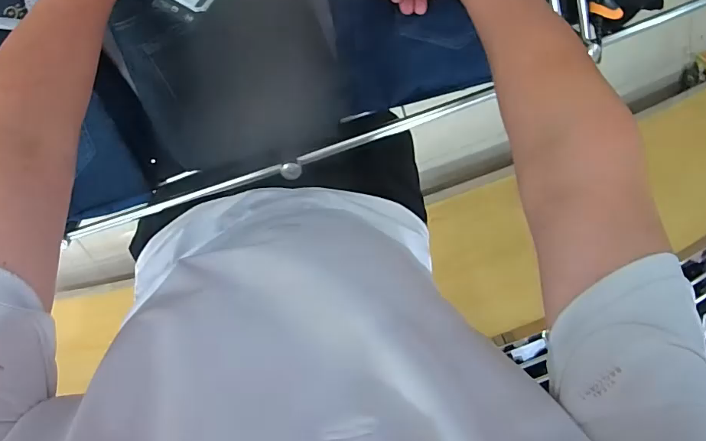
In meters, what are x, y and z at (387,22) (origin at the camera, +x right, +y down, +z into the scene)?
(0.044, -0.220, 0.500)

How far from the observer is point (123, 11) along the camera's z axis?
1.528ft

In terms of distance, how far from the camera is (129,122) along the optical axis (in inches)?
22.26

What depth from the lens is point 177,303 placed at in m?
0.30

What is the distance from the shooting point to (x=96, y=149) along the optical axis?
1.857ft

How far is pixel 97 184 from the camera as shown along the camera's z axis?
1.948 ft

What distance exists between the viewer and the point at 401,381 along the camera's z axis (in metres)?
0.23

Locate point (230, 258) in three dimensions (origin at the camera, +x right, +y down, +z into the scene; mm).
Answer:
(-93, 30, 356)

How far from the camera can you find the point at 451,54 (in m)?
0.50

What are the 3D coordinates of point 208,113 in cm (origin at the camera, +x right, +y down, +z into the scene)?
(-19.0, -14.0, 59.0)

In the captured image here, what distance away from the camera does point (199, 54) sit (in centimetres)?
53.0

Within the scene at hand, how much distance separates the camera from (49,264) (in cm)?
23.1
